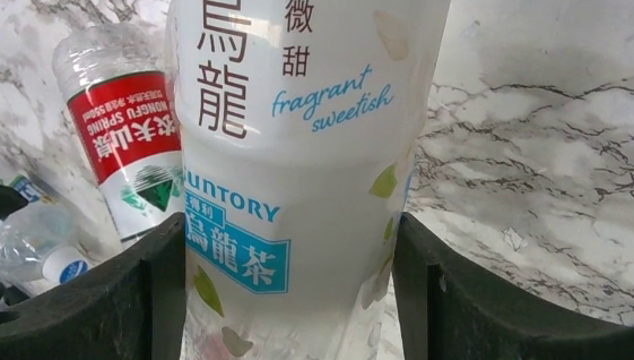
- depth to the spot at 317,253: 4.3 inches
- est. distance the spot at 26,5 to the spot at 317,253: 16.2 inches
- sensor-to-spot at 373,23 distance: 3.3 inches
